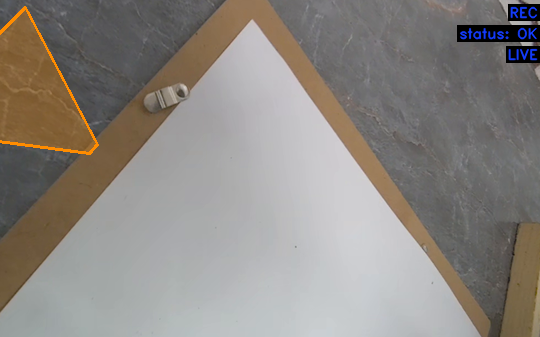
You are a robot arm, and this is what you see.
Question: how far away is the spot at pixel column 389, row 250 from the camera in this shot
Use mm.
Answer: 247

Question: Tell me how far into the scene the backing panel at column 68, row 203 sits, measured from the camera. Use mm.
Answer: 127

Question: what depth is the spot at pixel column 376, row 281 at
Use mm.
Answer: 236

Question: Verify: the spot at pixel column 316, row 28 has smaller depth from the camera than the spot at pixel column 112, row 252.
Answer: no

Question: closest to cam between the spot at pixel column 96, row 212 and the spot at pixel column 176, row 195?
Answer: spot at pixel column 96, row 212

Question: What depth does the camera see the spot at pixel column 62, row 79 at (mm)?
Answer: 131

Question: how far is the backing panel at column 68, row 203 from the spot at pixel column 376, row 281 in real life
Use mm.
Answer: 182

